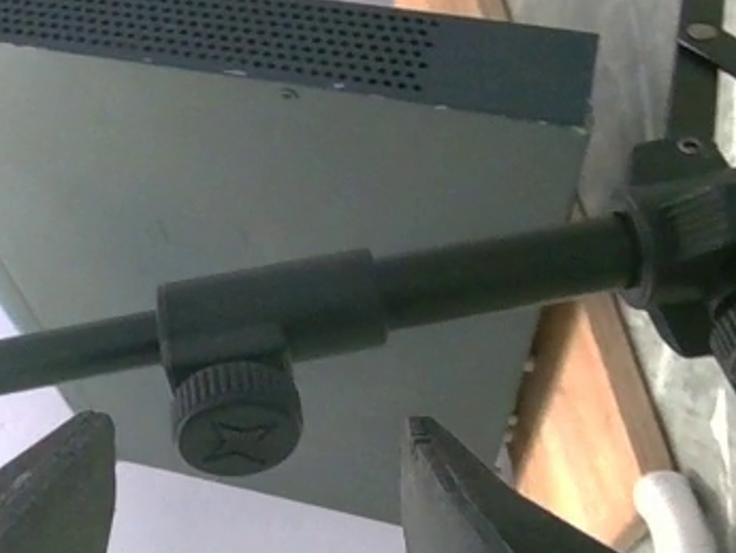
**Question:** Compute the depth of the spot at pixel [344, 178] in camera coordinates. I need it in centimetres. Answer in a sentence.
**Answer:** The camera is 34.9 cm from the spot at pixel [344, 178].

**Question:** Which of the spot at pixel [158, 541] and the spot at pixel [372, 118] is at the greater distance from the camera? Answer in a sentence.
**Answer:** It would be the spot at pixel [158, 541].

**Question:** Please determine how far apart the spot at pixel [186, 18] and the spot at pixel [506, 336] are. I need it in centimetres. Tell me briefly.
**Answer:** Estimated: 19.4 cm.

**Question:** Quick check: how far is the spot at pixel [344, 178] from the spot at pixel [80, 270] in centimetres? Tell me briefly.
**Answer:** About 17.9 cm, straight-line.

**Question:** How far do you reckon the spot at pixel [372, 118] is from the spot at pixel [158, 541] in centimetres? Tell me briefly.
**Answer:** About 67.0 cm, straight-line.

